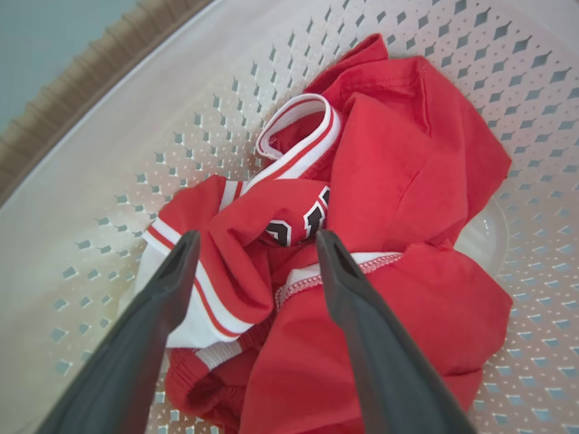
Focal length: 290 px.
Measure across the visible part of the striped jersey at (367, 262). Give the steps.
Actual size ≈ 24.7 cm
Opposite edges: (187, 413), (504, 149)
Size in pixels = √((504 − 187)² + (413 − 149)²) = 413 px
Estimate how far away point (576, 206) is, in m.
0.161
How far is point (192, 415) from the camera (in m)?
0.154
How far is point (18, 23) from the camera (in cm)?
24.2
